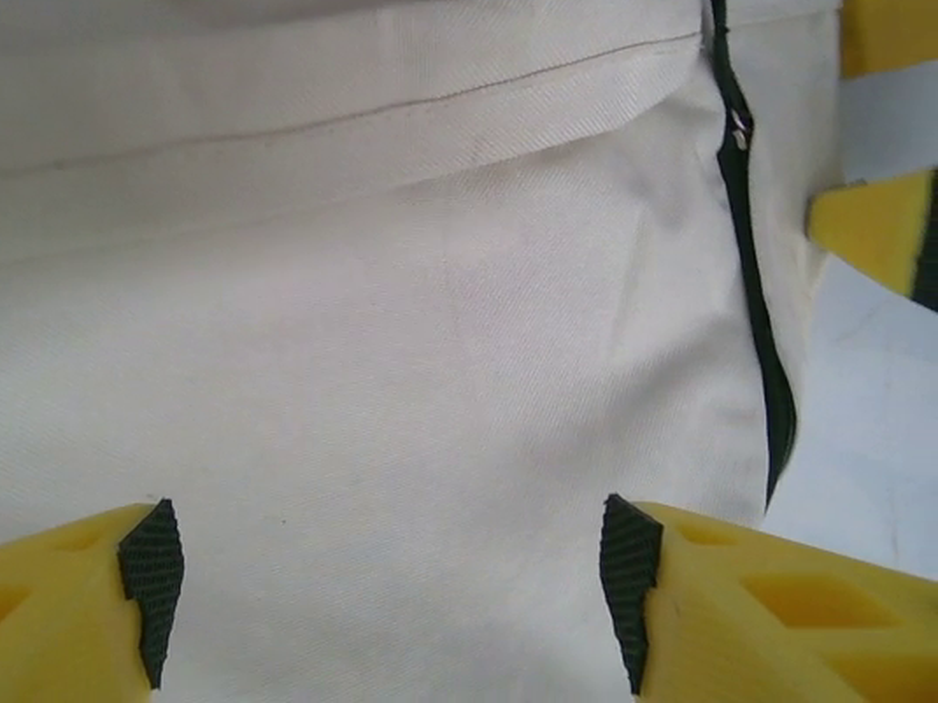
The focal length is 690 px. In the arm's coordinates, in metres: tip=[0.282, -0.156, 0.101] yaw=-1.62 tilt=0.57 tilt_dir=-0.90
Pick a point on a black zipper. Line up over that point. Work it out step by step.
Black zipper: at (746, 265)
Where the gripper would land: (250, 409)
Offset right in the picture: about 0.157 m
Offset up in the picture: about 0.029 m
Picture right, in the arm's axes = (cos(yaw), sin(yaw)) = (cos(-1.62), sin(-1.62)) = (-0.049, -0.999)
Picture up, in the arm's axes = (-sin(yaw), cos(yaw)) = (0.999, -0.049)
Move = offset right * picture right + offset up * picture up = 0.157 * (-0.049, -0.999) + 0.029 * (0.999, -0.049) = (0.021, -0.158) m
New position = tip + move = (0.282, -0.156) + (0.021, -0.158) = (0.303, -0.314) m
Distance to move = sqrt(0.021^2 + (-0.158)^2) = 0.159 m
Lined up before moving (within 0.02 m)? 0.159 >= 0.02, so no
